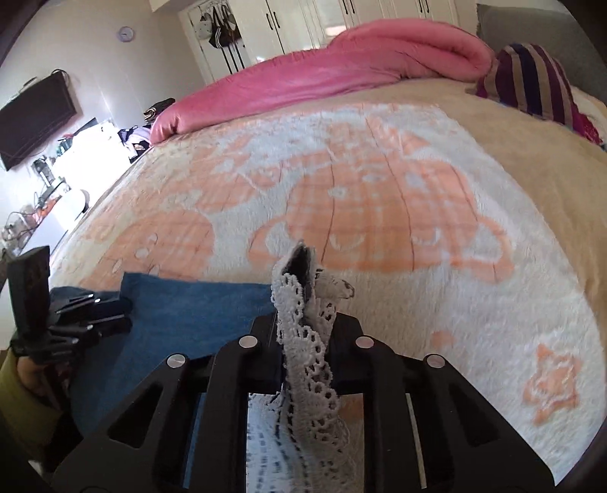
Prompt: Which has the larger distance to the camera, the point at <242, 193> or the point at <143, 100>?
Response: the point at <143, 100>

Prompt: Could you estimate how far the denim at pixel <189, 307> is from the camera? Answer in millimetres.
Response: 178 millimeters

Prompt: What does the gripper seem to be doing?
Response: Holding up a piece of lacy fabric

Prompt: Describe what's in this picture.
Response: A black gripper pinches a white lacy cloth over a bed with a peach and white patterned blanket, with blue fabric and a second black device at the left, and a pink rolled-up cover, a striped pillow, white cabinets and a wall-mounted screen farther back.

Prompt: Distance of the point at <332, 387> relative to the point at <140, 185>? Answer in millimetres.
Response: 674 millimeters

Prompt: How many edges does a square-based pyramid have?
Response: Eight edges

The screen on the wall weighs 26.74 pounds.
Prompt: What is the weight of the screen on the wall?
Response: The screen on the wall weighs 26.74 pounds.

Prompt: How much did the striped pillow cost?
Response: Can't tell from the photo

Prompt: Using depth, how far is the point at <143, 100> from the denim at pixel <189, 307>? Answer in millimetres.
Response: 2718 millimeters

